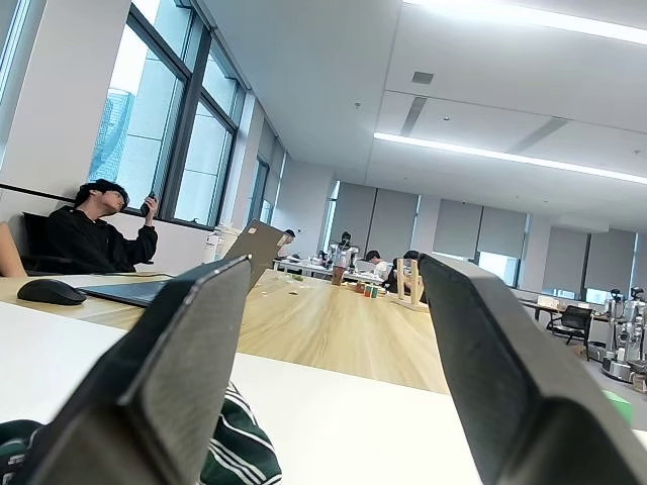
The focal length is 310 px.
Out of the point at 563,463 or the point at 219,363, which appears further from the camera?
the point at 219,363

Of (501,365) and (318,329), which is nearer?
(501,365)

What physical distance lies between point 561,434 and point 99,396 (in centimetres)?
7.6

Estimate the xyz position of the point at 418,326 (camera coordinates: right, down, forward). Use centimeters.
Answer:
(31.6, 24.1, 105.8)

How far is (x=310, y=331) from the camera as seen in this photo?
2.473 feet

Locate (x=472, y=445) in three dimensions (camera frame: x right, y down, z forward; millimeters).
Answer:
(34, 44, 71)

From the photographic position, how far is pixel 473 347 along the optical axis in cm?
6.8

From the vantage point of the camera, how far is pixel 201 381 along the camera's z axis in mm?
70

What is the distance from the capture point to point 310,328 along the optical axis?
775 mm

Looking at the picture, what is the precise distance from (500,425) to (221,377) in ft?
0.212

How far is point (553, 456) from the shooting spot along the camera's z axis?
0.052m

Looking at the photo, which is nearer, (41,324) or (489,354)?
(489,354)

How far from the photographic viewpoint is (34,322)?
0.370 m

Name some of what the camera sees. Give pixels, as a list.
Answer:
- striped cloth (238, 450)

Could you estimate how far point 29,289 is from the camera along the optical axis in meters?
0.478

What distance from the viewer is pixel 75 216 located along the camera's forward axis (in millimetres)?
1571

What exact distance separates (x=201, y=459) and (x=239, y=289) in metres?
0.042
